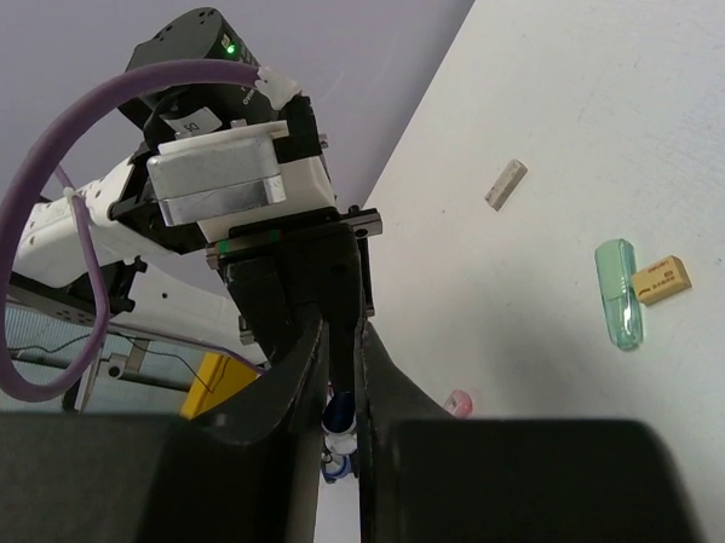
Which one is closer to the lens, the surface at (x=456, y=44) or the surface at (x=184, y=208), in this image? The surface at (x=184, y=208).
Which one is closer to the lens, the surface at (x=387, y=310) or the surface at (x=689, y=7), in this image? The surface at (x=689, y=7).
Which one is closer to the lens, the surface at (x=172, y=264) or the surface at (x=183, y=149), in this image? The surface at (x=183, y=149).
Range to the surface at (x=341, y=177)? ~878 millimeters.
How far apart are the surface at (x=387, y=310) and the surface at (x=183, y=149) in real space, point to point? ~545 millimeters.
